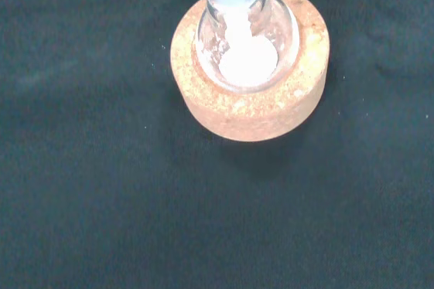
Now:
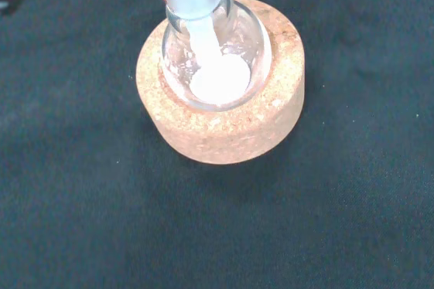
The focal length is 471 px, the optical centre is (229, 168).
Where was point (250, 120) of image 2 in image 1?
[271, 106]
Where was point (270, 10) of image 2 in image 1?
[302, 1]
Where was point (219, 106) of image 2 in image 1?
[244, 88]
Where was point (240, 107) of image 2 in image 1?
[263, 92]
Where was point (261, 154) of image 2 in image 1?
[277, 136]
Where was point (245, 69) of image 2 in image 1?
[273, 54]
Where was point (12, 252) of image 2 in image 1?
[45, 198]
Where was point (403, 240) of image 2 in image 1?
[396, 229]
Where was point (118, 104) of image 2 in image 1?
[150, 72]
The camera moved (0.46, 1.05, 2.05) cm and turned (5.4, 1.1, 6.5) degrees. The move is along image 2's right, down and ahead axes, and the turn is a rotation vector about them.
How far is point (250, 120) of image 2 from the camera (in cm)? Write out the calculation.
Same point in image 1: (271, 106)
Lens distortion: small
With the camera's turn undone = (271, 106) rotated by (-5.4, -1.1, -6.5) degrees = (257, 147)
Disparity in y = 147 - 120 = 27 px
Pixels from centre = 147 - 168 = -21 px
Depth = (focal length · move down - pixels from centre · move ahead) / disparity = (471 · 1.05 - (-21) · 2.05) / 27 = (494.55 - (-43.05)) / 27 = 537.6 / 27 = 19.9 cm
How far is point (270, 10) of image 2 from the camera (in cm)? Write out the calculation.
Same point in image 1: (302, 1)
Lens distortion: small
With the camera's turn undone = (302, 1) rotated by (-5.4, -1.1, -6.5) degrees = (275, 43)
Disparity in y = 43 - 10 = 33 px
Pixels from centre = 43 - 168 = -125 px
Depth = (focal length · move down - pixels from centre · move ahead) / disparity = (471 · 1.05 - (-125) · 2.05) / 33 = (494.55 - (-256.25)) / 33 = 750.8 / 33 = 22.8 cm
